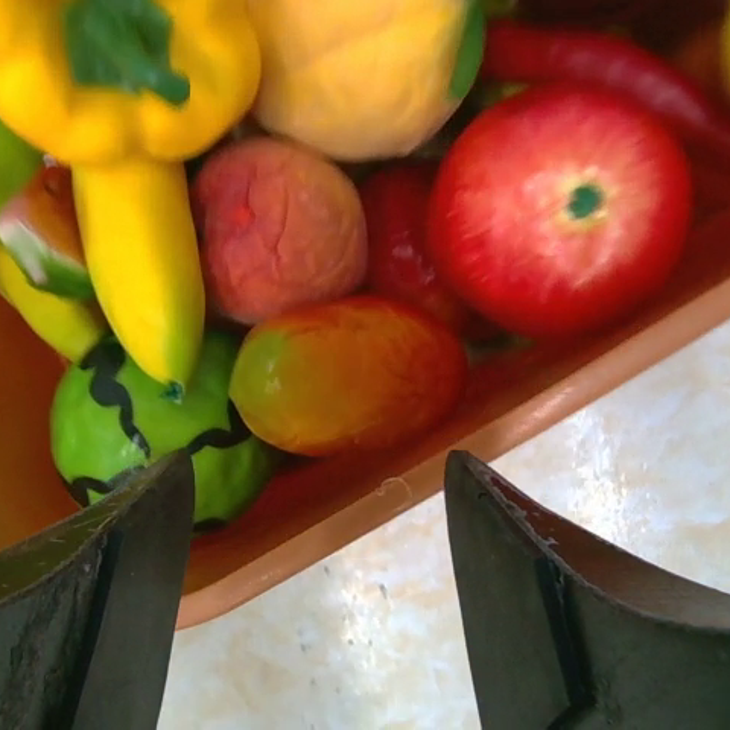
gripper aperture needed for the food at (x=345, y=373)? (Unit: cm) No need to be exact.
roughly 4 cm
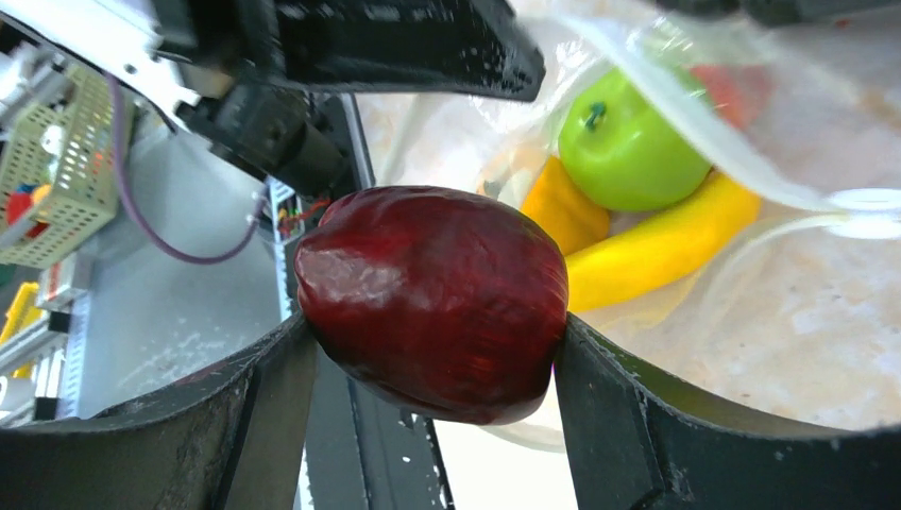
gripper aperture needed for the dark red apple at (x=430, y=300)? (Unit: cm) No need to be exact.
roughly 7 cm
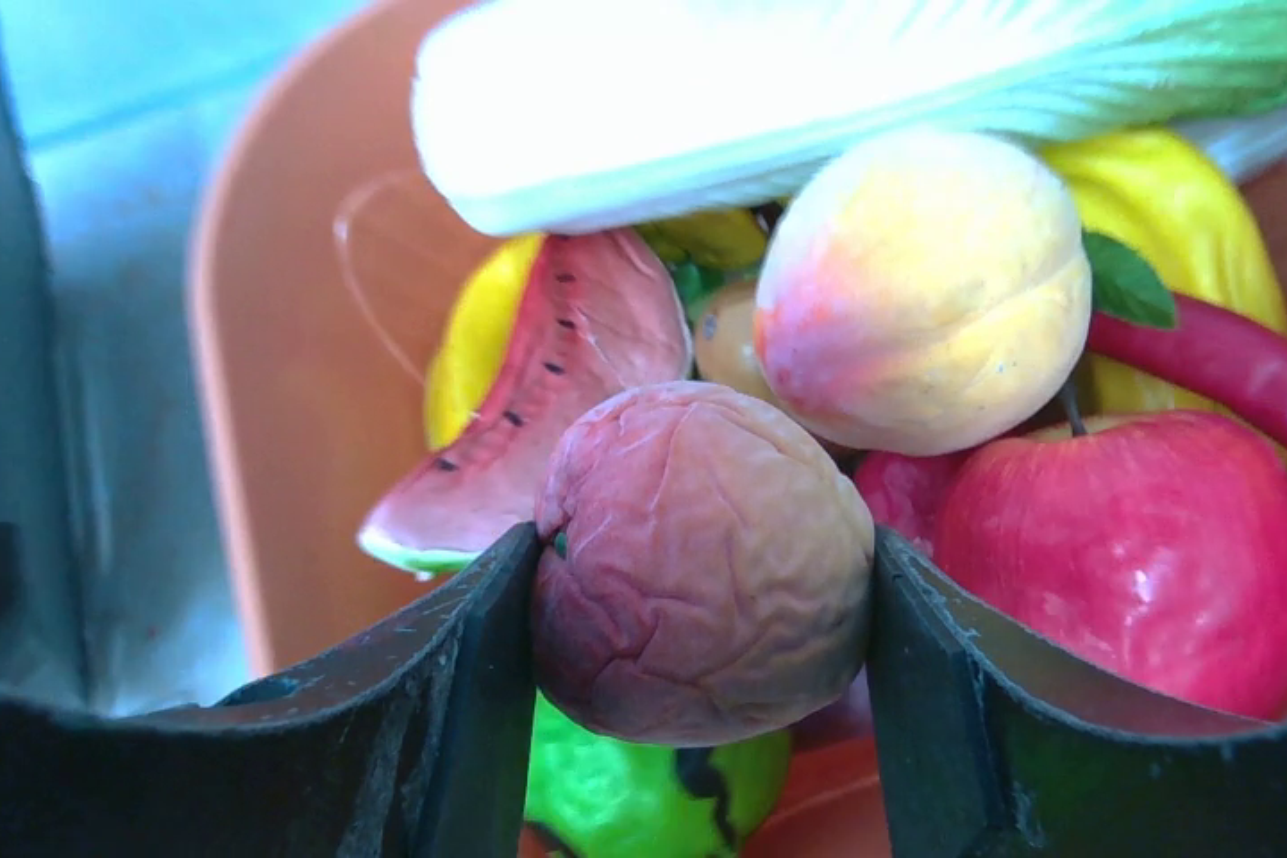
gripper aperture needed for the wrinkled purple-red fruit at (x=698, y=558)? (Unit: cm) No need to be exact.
roughly 5 cm
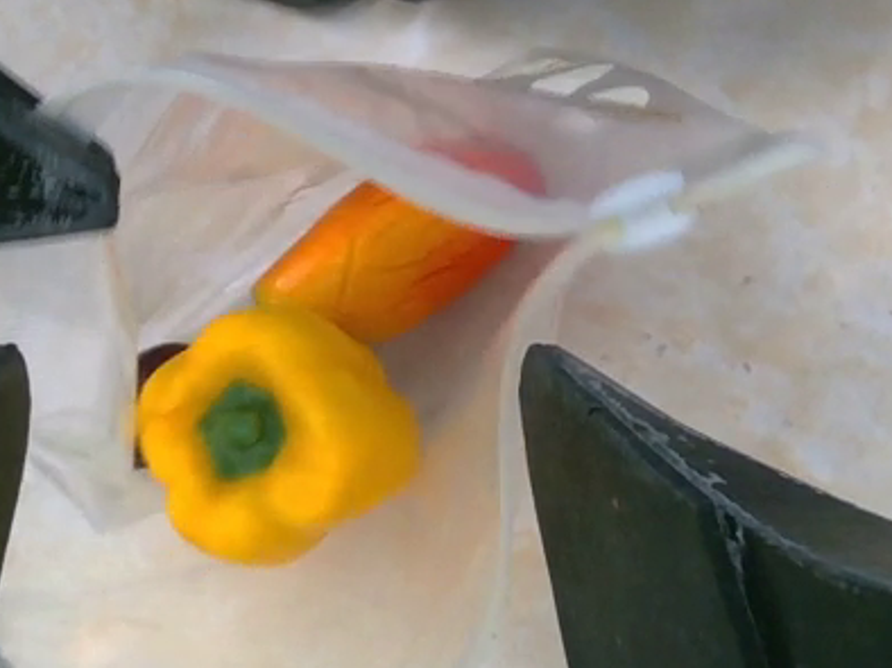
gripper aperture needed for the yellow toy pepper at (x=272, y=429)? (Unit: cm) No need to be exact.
roughly 7 cm
